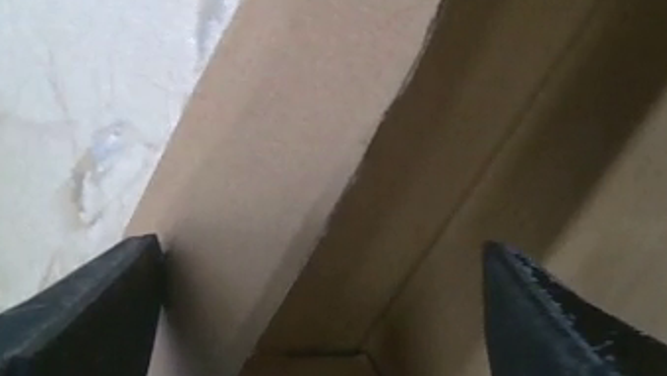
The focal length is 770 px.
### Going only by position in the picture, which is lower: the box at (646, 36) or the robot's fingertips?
the robot's fingertips

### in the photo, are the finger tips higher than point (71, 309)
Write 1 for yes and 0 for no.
1

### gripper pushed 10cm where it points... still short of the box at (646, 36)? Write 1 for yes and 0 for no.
0

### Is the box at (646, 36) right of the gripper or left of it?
right

